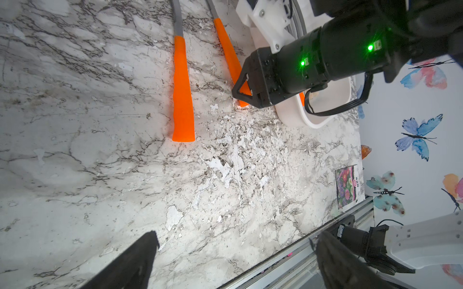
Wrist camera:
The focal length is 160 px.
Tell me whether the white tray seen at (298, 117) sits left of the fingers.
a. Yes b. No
b
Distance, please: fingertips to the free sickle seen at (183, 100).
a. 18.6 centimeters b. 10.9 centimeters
a
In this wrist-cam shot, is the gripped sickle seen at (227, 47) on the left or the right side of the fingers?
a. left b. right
a
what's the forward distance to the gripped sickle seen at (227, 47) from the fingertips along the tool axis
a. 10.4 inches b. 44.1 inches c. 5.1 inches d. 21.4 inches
a
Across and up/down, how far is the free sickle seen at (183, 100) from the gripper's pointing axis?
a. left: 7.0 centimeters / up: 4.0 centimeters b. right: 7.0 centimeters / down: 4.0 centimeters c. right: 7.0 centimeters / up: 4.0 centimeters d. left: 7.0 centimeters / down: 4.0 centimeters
a
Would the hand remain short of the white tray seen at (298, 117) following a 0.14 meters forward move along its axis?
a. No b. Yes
b
